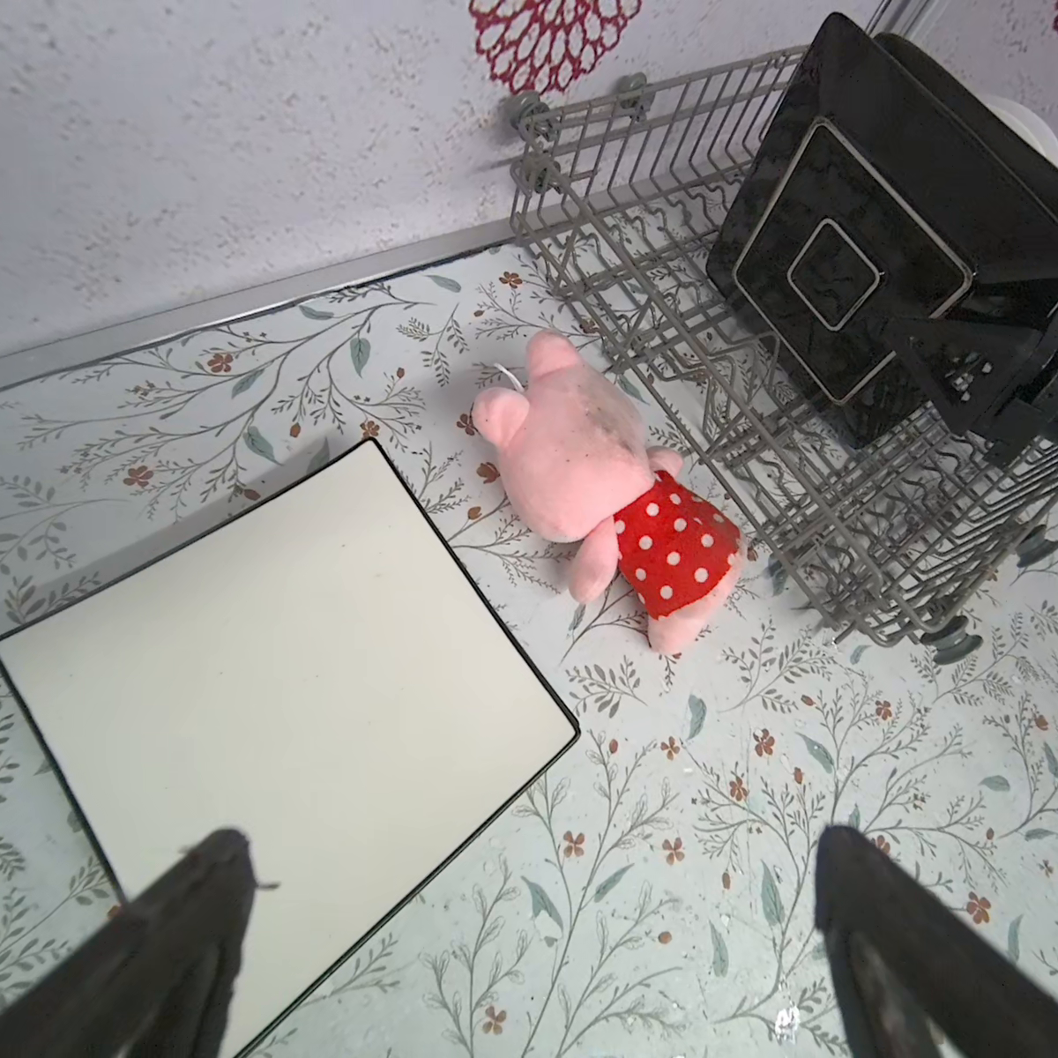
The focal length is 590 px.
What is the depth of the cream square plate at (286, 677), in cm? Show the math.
Real size ≈ 21.2 cm
Edges: (183, 546), (408, 899)
Size in pixels = sqrt((408 - 183)^2 + (899 - 546)^2) = 419 px
Distance from the camera = focal length * real size / size in pixels = 590 * 21.2 / 419 = 29.9 cm
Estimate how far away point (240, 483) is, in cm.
38.2
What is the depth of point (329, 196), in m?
0.45
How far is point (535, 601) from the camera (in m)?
0.40
